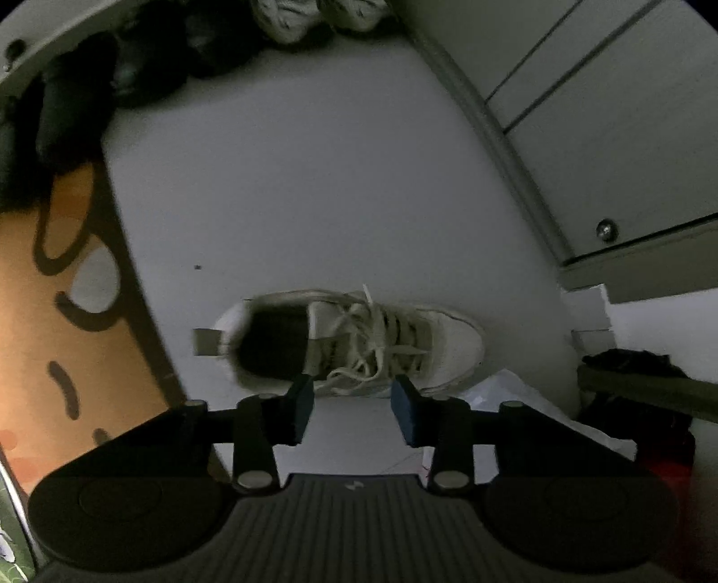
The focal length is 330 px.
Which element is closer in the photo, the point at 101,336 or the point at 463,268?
the point at 101,336

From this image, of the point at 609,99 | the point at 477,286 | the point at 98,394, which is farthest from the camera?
the point at 477,286

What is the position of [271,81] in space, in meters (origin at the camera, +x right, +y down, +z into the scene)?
(-0.129, -0.315, 0.376)

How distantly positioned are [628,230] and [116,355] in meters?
0.573

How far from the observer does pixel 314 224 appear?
0.374m

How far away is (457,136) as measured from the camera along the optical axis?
0.423 m

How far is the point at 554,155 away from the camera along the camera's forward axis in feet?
1.055

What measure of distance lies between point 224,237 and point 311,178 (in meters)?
0.125

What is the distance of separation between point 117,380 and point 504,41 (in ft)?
2.018

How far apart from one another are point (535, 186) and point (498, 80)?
0.499 ft

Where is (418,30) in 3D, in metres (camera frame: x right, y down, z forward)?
(0.087, -0.443, 0.394)

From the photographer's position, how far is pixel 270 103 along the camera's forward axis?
375 mm

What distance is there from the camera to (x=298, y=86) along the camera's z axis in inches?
15.17

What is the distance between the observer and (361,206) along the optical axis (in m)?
0.390

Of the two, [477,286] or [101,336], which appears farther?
[477,286]

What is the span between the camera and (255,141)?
36.6 centimetres

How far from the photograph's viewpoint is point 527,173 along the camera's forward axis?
37.8 cm

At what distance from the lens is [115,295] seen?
308 mm

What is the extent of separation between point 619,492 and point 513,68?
0.445m

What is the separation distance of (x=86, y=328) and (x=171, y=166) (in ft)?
0.732

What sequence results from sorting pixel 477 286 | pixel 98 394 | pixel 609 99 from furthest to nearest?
1. pixel 477 286
2. pixel 98 394
3. pixel 609 99

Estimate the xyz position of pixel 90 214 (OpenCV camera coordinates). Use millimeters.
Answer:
(-342, -117, 303)

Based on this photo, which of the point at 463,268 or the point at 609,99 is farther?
the point at 463,268
